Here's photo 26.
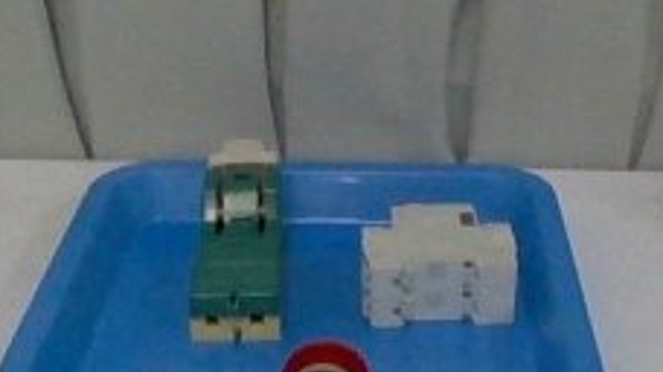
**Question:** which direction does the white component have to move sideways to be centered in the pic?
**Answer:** left

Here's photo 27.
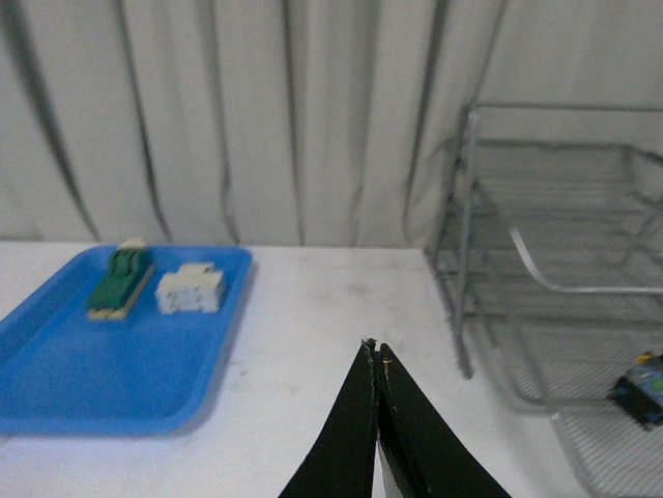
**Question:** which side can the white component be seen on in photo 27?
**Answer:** left

